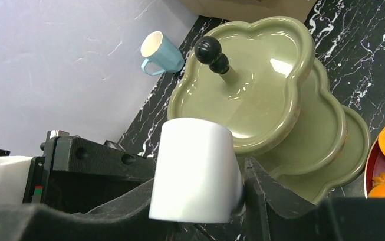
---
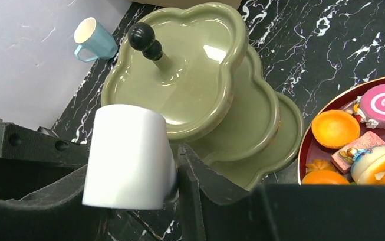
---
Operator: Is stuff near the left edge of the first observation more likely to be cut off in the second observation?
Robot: yes
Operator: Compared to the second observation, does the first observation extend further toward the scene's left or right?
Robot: left
